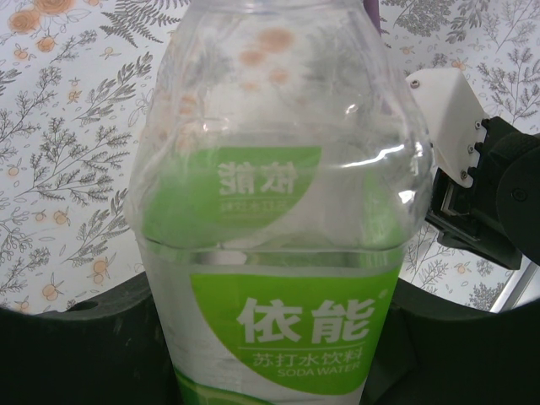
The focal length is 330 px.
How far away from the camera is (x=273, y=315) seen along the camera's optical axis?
0.073 meters

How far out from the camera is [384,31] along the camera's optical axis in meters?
0.401

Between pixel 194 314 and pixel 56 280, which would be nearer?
pixel 194 314

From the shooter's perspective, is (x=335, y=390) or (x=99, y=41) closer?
(x=335, y=390)

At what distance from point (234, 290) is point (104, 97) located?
0.348 m

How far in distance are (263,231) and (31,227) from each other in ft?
1.082

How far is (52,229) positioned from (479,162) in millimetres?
365

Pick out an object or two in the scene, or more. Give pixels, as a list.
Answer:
- soda water bottle (270,253)

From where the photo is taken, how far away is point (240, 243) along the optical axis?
6.9 centimetres

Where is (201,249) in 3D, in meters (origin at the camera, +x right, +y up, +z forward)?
(-0.014, -0.010, 0.070)

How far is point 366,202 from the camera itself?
0.230 feet

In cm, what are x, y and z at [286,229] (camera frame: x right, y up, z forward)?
(0.4, -0.5, 6.8)

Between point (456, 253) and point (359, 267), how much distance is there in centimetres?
32.9

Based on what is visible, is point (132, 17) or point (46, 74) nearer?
point (46, 74)

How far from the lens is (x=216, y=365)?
0.264 feet

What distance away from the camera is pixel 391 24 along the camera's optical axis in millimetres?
405

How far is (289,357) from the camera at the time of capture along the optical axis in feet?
0.255

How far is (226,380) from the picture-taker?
3.25 inches
